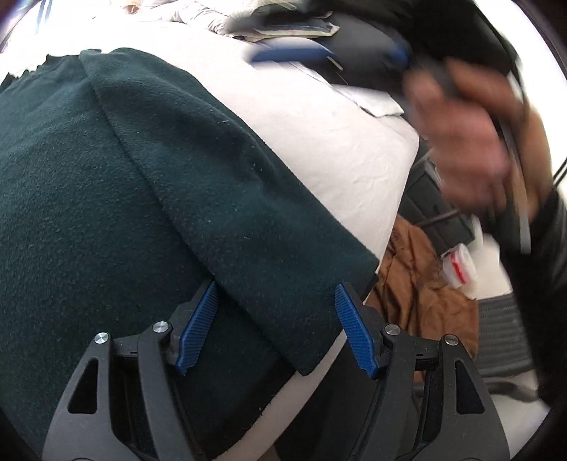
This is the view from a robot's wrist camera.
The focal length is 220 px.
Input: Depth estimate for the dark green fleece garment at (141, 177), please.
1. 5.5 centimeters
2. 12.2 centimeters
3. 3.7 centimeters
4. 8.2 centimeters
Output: 2.
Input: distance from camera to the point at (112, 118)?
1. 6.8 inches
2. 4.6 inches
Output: 2.
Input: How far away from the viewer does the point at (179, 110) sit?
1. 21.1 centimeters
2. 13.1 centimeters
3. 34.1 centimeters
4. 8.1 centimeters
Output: 2.
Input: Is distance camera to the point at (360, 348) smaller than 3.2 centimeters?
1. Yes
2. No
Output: 2.
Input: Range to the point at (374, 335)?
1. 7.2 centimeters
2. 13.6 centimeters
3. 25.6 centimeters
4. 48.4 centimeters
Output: 1.
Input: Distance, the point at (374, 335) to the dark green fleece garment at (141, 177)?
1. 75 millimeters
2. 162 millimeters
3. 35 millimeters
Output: 2.
